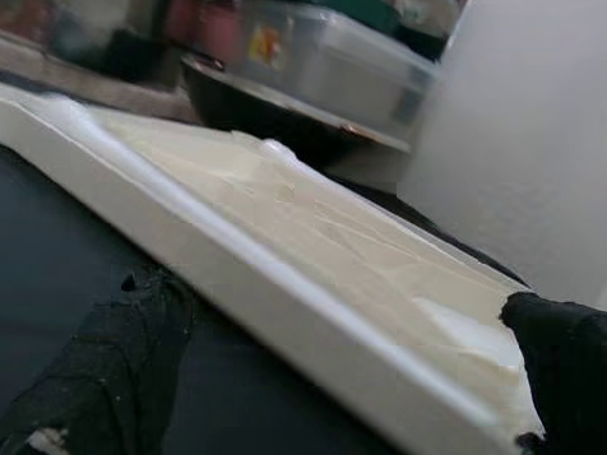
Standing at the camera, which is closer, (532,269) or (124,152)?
(124,152)

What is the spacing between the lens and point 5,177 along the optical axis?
0.34m

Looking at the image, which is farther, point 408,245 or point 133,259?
point 408,245

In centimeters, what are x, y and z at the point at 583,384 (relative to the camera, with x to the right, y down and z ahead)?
(4.3, 2.4, 7.6)

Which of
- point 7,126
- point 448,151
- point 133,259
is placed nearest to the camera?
point 133,259

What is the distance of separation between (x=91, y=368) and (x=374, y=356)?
158mm

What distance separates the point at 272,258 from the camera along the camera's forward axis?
0.25 metres

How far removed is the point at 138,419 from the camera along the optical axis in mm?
73

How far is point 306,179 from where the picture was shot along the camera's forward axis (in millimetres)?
521

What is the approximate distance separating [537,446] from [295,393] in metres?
0.14

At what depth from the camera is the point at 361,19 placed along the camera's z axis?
80.0cm

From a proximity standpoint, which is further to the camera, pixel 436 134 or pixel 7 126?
pixel 436 134

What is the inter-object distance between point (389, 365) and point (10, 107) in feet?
1.01

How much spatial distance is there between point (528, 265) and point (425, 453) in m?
0.57

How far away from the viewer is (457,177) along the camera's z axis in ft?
2.68

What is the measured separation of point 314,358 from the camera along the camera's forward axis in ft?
0.73

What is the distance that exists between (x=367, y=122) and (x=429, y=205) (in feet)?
0.56

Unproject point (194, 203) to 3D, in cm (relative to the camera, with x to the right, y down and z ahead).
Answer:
(-5.7, -1.2, 27.2)

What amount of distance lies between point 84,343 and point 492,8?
0.88m

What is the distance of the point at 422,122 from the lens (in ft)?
2.89

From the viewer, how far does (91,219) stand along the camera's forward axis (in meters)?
0.32

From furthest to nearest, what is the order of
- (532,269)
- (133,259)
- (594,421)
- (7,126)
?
1. (532,269)
2. (7,126)
3. (133,259)
4. (594,421)

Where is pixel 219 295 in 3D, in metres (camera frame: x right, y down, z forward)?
(-0.040, 0.033, 0.248)
